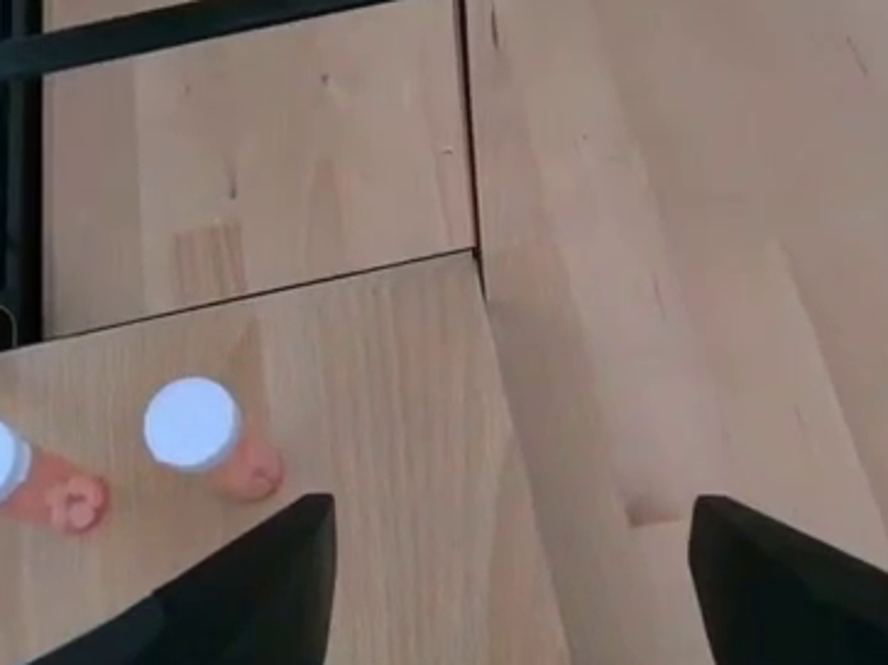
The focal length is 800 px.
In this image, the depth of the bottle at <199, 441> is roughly 22.2 centimeters.
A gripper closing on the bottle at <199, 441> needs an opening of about 2.2 centimeters.
